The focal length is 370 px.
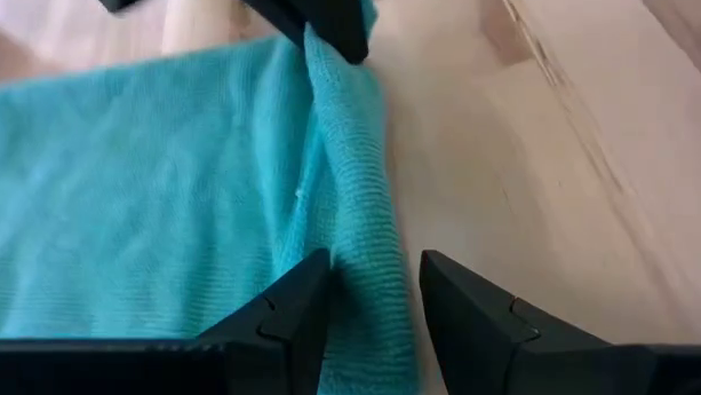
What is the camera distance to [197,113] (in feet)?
0.545

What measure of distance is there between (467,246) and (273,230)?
0.066m

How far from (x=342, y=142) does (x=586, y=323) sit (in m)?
0.087

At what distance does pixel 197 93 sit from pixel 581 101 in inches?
6.22

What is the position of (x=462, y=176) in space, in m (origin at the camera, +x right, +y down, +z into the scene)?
(0.039, -0.007, 0.130)

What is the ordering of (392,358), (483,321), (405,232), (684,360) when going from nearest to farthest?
1. (684,360)
2. (483,321)
3. (392,358)
4. (405,232)

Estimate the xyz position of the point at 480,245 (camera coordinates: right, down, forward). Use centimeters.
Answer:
(4.2, 1.5, 11.8)

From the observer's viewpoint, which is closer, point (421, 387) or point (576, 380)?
point (576, 380)

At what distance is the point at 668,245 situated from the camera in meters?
0.104

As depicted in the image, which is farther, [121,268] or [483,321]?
[121,268]

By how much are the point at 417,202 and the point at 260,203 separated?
2.32 inches

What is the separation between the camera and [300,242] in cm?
12.3

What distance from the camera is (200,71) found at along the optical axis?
0.173 metres

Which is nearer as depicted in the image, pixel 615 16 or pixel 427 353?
pixel 427 353

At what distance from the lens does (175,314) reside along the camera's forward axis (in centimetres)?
12.9

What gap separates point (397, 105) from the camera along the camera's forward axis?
0.498ft

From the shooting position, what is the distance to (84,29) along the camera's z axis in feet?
0.823

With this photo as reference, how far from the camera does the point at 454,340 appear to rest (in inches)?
3.20

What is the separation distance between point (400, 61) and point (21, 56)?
271mm

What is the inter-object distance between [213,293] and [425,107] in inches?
4.20

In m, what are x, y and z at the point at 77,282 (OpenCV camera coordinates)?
(-0.111, 0.034, 0.147)

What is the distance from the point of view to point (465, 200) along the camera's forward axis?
12.6 centimetres

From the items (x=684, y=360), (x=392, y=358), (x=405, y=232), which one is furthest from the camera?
(x=405, y=232)
